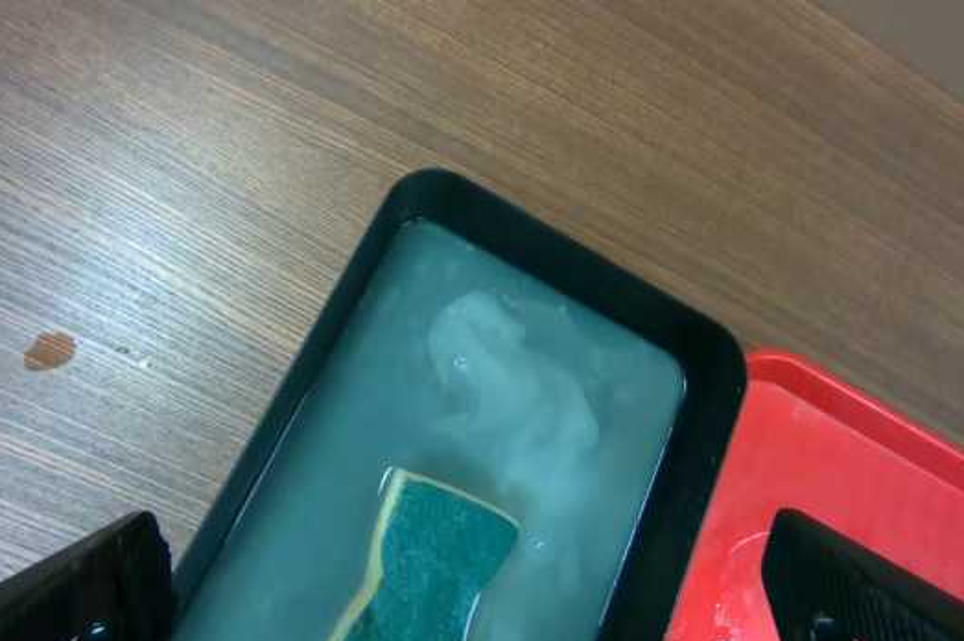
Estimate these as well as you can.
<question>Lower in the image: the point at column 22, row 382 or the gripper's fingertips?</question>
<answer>the gripper's fingertips</answer>
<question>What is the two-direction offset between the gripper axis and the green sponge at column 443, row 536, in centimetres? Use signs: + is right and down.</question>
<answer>[-0.9, 10.9]</answer>
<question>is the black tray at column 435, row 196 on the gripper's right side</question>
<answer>nope</answer>
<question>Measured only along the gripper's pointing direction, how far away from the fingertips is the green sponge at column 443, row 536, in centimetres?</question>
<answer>11.1</answer>
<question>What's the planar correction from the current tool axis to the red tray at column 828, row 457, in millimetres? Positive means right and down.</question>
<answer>[198, 132]</answer>
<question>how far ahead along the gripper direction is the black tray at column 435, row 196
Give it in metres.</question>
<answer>0.204</answer>
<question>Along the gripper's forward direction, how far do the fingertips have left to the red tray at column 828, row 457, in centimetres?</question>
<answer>19.2</answer>
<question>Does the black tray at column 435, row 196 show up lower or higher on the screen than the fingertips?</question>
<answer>higher</answer>
